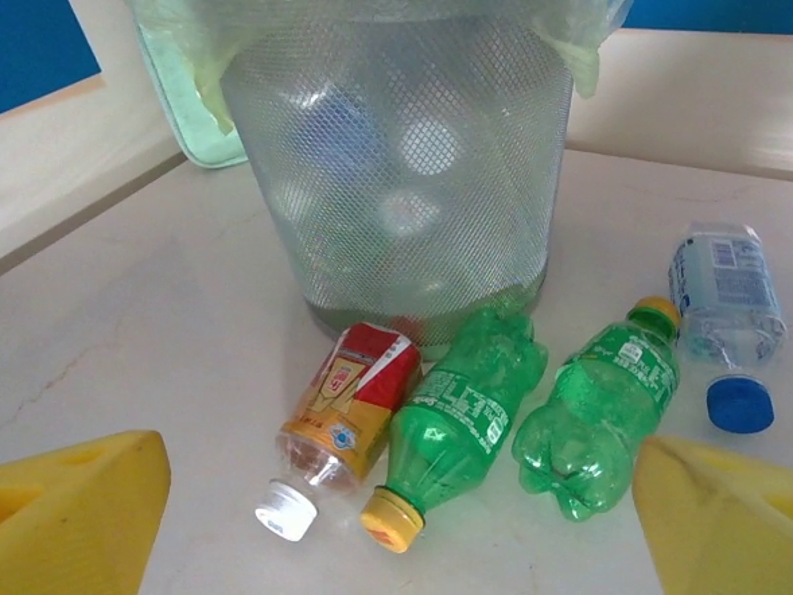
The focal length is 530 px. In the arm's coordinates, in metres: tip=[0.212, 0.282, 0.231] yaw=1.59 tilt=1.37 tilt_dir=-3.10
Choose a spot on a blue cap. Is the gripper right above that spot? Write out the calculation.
Blue cap: pixel (739, 405)
Spot straight below the gripper: below the picture
Gap right in the picture ~ 0.175 m
Gap up in the picture ~ 0.137 m
Picture right, in the arm's axes = (cos(yaw), sin(yaw)) = (cos(1.59), sin(1.59)) = (-0.019, 1.000)
Picture up, in the arm's axes = (-sin(yaw), cos(yaw)) = (-1.000, -0.019)
Move = gap right * picture right + gap up * picture up = 0.175 * (-0.019, 1.000) + 0.137 * (-1.000, -0.019) = (-0.140, 0.172) m
Target = tip + move = (0.212, 0.282) + (-0.140, 0.172) = (0.072, 0.454) m
Length of the move = sqrt((-0.140)**2 + 0.172**2) = 0.222 m
Lined up (within 0.02 m)? 0.222 >= 0.02, so no
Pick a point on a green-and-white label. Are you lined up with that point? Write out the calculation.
Green-and-white label: pixel (446, 392)
Spot straight below the gripper: below the picture
Gap right in the picture ~ 0.009 m
Gap up in the picture ~ 0.140 m
Picture right, in the arm's axes = (cos(yaw), sin(yaw)) = (cos(1.59), sin(1.59)) = (-0.019, 1.000)
Picture up, in the arm's axes = (-sin(yaw), cos(yaw)) = (-1.000, -0.019)
Move = gap right * picture right + gap up * picture up = 0.009 * (-0.019, 1.000) + 0.140 * (-1.000, -0.019) = (-0.140, 0.006) m
Target = tip + move = (0.212, 0.282) + (-0.140, 0.006) = (0.072, 0.288) m
Length of the move = sqrt((-0.140)**2 + 0.006**2) = 0.140 m
Lined up (within 0.02 m)? 0.140 >= 0.02, so no
